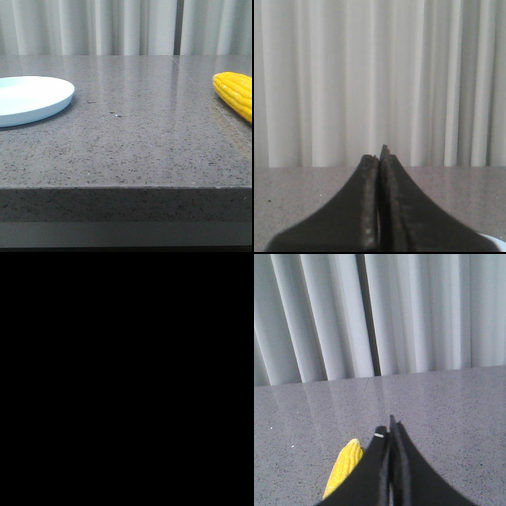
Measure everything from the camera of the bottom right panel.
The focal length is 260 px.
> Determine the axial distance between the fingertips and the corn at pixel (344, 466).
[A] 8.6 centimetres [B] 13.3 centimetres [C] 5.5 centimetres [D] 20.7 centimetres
[D]
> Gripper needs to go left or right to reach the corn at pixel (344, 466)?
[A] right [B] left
[B]
